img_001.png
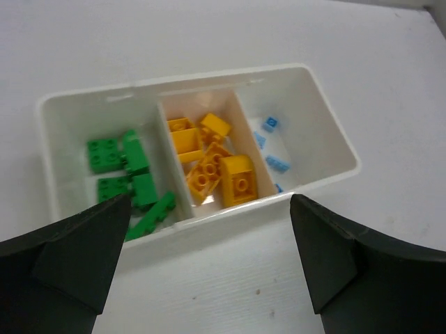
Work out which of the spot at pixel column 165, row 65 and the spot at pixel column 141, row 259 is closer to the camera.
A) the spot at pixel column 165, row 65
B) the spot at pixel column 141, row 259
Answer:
B
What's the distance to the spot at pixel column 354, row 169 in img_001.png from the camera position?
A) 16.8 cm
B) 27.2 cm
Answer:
B
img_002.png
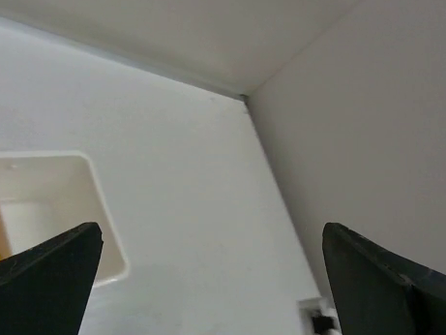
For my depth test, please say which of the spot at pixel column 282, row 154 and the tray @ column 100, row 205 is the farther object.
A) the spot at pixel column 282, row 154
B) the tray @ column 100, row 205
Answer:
A
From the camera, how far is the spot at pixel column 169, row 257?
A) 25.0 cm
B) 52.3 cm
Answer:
B
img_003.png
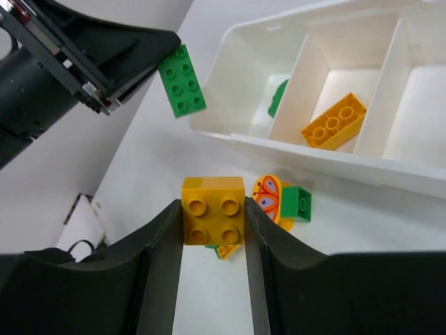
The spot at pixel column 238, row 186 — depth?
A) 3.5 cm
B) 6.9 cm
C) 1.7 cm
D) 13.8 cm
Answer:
D
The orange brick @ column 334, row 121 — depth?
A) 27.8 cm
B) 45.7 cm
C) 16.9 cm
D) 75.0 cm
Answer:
A
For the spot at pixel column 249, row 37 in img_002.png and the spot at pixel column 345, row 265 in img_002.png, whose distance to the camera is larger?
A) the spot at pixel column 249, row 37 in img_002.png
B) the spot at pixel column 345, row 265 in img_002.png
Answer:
A
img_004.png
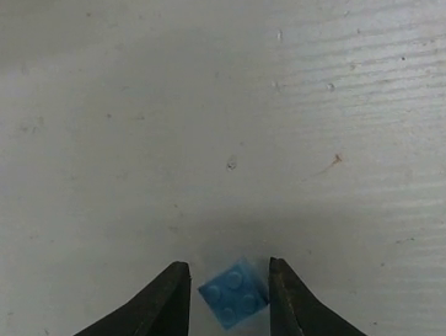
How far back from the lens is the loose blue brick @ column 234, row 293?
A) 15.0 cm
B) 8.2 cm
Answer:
A
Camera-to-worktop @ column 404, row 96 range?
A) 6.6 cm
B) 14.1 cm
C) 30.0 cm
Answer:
B
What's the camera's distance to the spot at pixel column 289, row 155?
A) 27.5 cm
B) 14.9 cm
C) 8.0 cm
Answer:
B
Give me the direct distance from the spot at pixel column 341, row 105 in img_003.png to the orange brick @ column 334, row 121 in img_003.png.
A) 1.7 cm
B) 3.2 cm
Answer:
A
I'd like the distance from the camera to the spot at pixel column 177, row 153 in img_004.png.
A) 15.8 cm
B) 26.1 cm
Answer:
A
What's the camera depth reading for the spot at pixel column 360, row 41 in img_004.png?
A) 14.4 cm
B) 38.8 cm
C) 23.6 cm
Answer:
A
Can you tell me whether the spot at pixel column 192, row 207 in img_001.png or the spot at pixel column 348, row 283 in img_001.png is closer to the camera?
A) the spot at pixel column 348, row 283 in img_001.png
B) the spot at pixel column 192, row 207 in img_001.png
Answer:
A
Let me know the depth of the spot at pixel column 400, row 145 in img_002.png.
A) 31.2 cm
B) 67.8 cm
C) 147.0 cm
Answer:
B
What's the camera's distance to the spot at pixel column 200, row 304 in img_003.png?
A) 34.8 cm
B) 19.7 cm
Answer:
A
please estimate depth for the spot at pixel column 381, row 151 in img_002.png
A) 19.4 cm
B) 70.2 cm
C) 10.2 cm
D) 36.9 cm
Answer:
B
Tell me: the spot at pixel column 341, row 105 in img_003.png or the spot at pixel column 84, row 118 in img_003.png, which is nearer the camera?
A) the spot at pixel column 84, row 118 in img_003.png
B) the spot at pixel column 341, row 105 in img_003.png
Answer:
B
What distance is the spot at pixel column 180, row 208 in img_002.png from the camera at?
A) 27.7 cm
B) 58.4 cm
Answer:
B
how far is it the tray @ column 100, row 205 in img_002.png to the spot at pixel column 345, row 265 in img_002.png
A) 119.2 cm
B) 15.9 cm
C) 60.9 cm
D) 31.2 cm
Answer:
D
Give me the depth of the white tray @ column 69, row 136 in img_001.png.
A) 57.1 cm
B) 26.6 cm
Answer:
B
